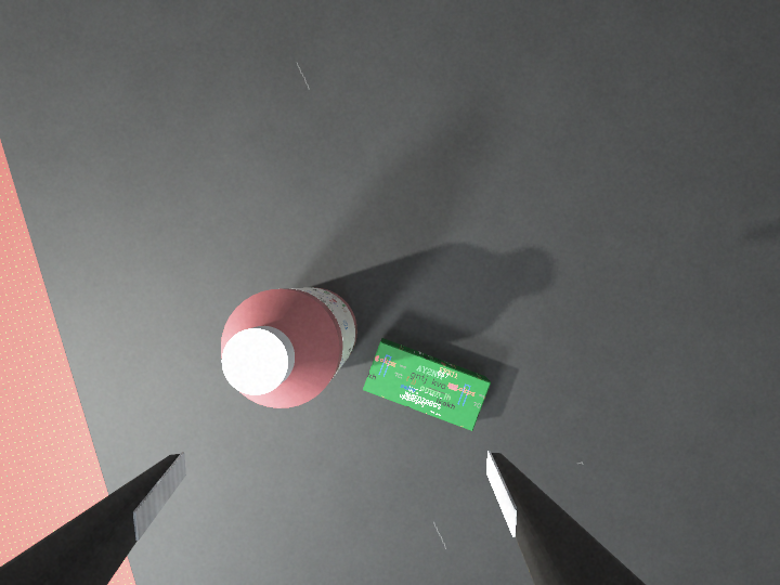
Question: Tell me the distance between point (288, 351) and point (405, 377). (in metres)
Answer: About 0.128 metres

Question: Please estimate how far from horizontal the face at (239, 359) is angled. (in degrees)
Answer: About 0 degrees

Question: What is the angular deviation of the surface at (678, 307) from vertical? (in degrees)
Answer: About 90 degrees

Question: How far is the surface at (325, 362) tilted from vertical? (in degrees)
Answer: About 35 degrees

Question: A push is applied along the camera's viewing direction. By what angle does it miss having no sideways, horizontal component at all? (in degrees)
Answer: About 2 degrees

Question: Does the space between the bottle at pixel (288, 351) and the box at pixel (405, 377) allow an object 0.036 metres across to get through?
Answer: No

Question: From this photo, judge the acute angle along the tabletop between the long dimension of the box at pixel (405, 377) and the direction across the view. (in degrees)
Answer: About 20 degrees

